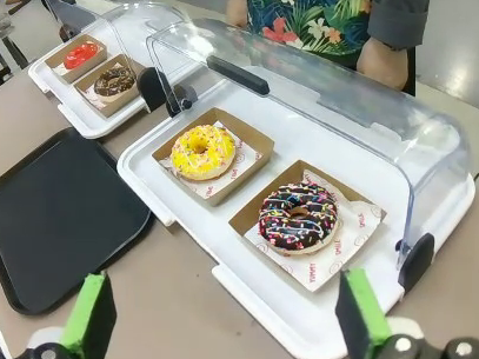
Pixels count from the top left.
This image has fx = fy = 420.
Of the white display tray at (298,317) and the black tray at (60,214), the one sitting further away is the black tray.
A grasp on the donut at (298,220) requires a jaw opening of about nine centimetres.
